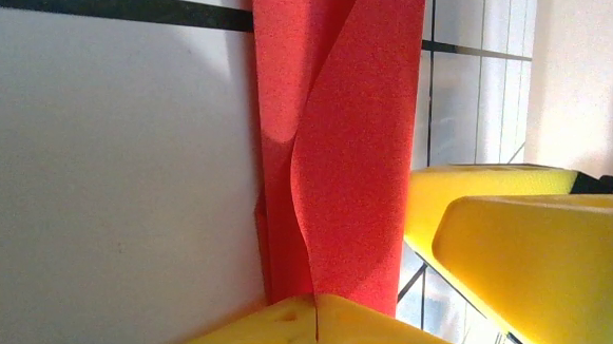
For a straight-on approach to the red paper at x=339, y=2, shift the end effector 1 centimetre right and 6 centimetres up.
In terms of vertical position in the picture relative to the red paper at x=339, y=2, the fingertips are further down.
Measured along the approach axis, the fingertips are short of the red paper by 3 centimetres.
